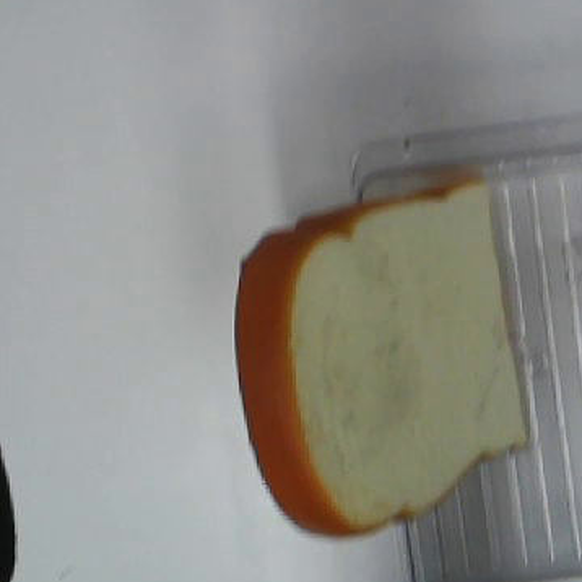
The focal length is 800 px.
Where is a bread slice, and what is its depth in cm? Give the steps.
Pixel: (377, 369)
Edges: (351, 209), (402, 515)
Apparent size = √((402 - 351)² + (515 - 209)²) = 310 px
Physical size ≈ 9.2 cm
Distance = focal length · physical size / apparent size = 800 · 9.2 / 310 = 23.7 cm
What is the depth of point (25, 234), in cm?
31.8
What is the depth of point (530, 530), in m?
0.332
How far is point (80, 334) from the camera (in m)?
0.322
